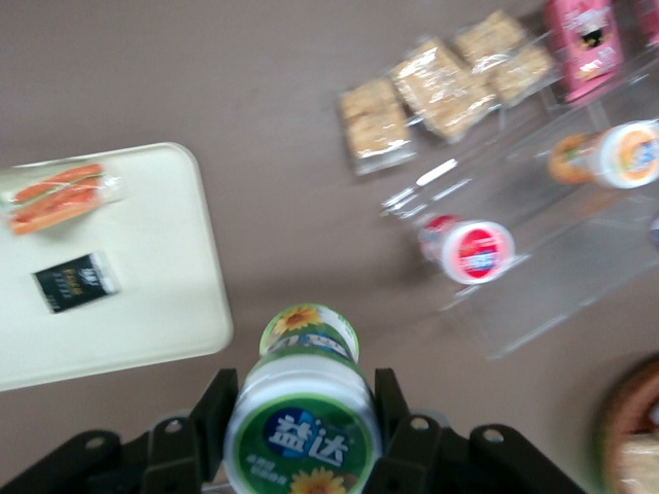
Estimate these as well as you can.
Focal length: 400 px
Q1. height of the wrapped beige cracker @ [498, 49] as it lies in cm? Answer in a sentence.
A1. In this pose, the height of the wrapped beige cracker @ [498, 49] is 5.8 cm.

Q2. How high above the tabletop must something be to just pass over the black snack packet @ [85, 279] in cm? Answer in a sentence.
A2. Measured up from the tabletop, the highest point of the black snack packet @ [85, 279] is at 3.2 cm.

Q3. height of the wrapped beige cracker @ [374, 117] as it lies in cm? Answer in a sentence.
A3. As it sits, the wrapped beige cracker @ [374, 117] is 5.6 cm tall.

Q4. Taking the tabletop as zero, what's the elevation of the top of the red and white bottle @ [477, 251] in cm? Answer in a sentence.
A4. The top of the red and white bottle @ [477, 251] is 17.0 cm above the tabletop.

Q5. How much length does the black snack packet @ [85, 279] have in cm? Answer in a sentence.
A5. The actual length of the black snack packet @ [85, 279] is close to 7.5 cm.

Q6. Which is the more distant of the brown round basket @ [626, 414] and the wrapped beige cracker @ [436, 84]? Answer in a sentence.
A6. Measured from the camera, the farther of the brown round basket @ [626, 414] and the wrapped beige cracker @ [436, 84] is the brown round basket.

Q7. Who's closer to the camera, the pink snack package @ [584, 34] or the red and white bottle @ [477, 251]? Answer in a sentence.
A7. Measured from the camera, the closer of the pink snack package @ [584, 34] and the red and white bottle @ [477, 251] is the red and white bottle.

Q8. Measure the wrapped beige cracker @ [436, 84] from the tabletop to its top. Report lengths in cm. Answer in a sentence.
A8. As it sits, the wrapped beige cracker @ [436, 84] is 5.4 cm tall.

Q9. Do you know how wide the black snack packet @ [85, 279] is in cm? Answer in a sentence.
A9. The true width of the black snack packet @ [85, 279] is 5.0 cm.

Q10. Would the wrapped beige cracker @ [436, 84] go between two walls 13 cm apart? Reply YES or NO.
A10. YES

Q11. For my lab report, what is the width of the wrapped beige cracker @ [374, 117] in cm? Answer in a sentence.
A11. The real-world width of the wrapped beige cracker @ [374, 117] is close to 6.6 cm.

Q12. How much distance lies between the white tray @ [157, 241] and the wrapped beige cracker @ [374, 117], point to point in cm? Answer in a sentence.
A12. Taking depth into account, the white tray @ [157, 241] and the wrapped beige cracker @ [374, 117] are 29.9 cm apart.

